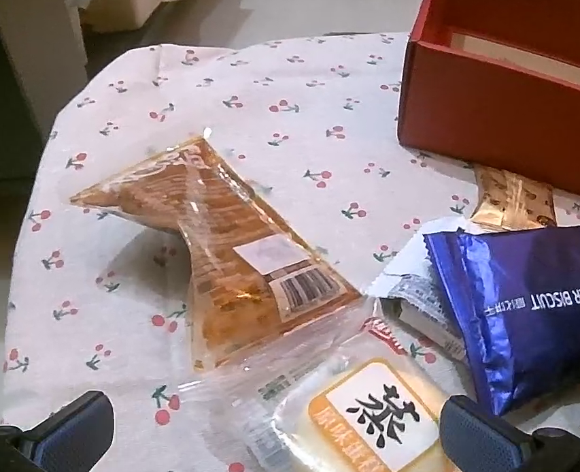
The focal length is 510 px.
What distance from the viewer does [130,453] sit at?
0.588 feet

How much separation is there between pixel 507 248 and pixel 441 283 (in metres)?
0.035

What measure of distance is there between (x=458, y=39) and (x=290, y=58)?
14.7 centimetres

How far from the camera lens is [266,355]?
0.613 ft

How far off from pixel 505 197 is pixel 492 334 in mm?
95

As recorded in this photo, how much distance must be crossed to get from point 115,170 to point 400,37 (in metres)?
0.252

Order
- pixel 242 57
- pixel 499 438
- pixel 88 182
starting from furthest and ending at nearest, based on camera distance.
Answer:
1. pixel 242 57
2. pixel 88 182
3. pixel 499 438

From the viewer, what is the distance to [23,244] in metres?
0.242

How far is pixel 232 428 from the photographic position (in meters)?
0.187

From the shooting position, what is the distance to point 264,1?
1.131 metres

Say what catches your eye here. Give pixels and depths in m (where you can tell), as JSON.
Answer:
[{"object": "clear wrapper", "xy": [370, 437]}, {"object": "blue wafer biscuit pack", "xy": [525, 302], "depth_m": 0.188}, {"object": "brown pastry pack", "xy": [215, 239], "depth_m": 0.203}]

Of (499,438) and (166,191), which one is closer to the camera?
(499,438)

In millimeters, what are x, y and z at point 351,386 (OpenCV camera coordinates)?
(20, 48, 157)

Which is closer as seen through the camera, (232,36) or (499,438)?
(499,438)

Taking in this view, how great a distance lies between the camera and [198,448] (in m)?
0.182

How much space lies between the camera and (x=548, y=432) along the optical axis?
0.095 meters

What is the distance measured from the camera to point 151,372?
0.666 ft

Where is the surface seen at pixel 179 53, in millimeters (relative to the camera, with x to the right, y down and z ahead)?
(-83, -140, 364)
